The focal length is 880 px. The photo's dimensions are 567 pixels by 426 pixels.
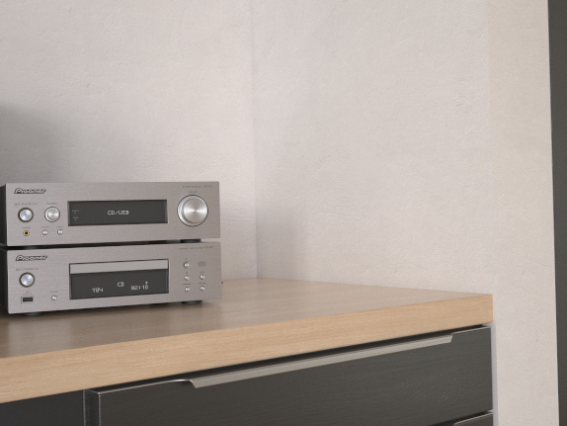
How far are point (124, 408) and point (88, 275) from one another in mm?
314

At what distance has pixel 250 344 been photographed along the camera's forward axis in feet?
3.32

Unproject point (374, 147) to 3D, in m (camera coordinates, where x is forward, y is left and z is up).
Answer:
(1.47, -0.15, 0.11)

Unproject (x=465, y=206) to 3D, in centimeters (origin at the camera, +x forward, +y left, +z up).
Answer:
(131, -28, 1)

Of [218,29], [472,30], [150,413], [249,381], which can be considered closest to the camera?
[150,413]

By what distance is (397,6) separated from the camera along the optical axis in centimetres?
142

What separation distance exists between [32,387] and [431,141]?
2.45 ft

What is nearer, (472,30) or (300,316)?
(300,316)

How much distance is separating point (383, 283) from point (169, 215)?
0.41 metres

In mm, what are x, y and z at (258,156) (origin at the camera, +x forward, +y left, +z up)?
(1737, 49, 111)

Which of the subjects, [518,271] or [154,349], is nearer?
[154,349]

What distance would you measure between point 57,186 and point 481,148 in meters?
0.60

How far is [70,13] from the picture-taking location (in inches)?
59.9

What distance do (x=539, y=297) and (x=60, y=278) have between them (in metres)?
0.71

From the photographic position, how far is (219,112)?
5.58ft

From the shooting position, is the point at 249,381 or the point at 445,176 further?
the point at 445,176

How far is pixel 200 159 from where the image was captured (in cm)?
167

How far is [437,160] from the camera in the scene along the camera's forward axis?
1.36 m

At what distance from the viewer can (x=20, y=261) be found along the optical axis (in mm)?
1161

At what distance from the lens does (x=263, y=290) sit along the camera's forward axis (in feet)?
4.79

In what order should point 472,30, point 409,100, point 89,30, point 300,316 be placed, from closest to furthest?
point 300,316 → point 472,30 → point 409,100 → point 89,30

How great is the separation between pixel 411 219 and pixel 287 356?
16.6 inches

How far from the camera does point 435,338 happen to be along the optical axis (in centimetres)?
118
